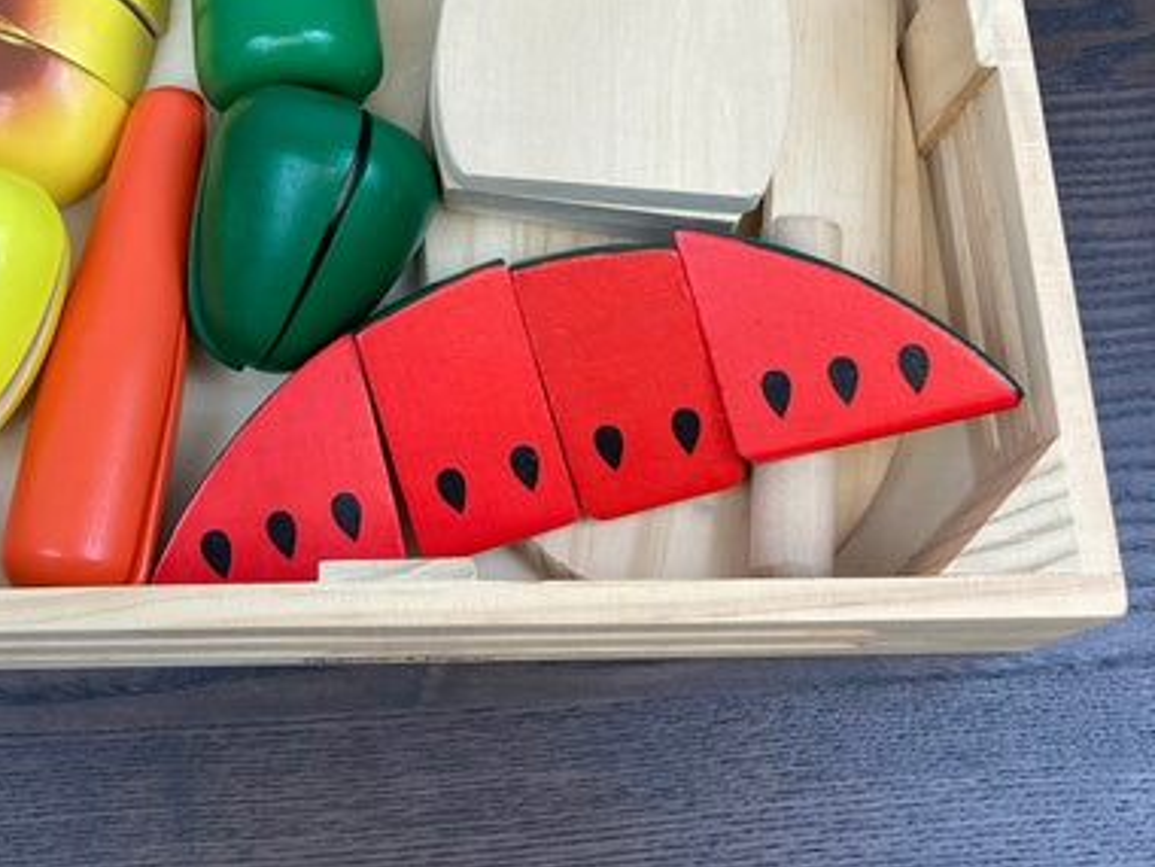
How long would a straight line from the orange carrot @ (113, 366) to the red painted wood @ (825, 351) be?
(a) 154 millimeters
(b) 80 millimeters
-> a
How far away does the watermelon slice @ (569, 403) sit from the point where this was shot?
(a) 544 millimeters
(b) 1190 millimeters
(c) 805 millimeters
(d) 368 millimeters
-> a
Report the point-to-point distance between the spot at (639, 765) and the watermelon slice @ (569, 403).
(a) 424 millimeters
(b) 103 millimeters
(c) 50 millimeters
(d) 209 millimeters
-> b
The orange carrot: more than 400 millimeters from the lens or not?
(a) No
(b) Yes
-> b
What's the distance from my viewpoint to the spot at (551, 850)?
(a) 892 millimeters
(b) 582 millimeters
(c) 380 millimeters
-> b
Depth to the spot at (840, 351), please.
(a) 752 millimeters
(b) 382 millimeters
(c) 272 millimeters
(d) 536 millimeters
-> d
